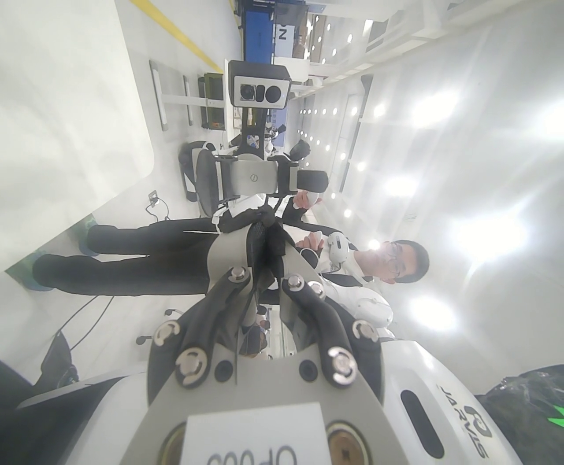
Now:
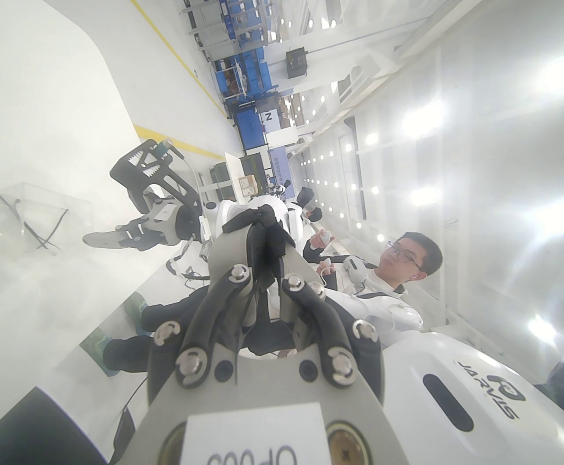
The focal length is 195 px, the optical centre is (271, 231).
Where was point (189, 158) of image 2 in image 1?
[175, 49]
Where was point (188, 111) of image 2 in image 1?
out of view
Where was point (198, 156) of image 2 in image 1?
[186, 51]
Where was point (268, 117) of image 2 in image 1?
[282, 34]
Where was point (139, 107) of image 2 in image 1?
out of view
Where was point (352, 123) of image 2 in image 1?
[368, 83]
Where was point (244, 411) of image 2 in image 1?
on the gripper
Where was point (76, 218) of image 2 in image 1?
out of view
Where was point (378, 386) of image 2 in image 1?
on the gripper
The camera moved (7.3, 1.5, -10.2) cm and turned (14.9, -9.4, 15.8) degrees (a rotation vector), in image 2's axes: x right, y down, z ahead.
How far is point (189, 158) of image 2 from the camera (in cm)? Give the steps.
Match in image 1: (175, 49)
Lens distortion: small
Corrected for the turn = (175, 49) rotated by (-14.9, 9.4, -15.8) degrees = (194, 155)
Shift in x = 194 - 189 = 5 px, too small to triangulate
Depth by eye ≈ 252.5 cm
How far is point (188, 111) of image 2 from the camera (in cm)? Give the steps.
Match in image 1: out of view, so can't triangulate
Depth by eye ≈ 283.6 cm
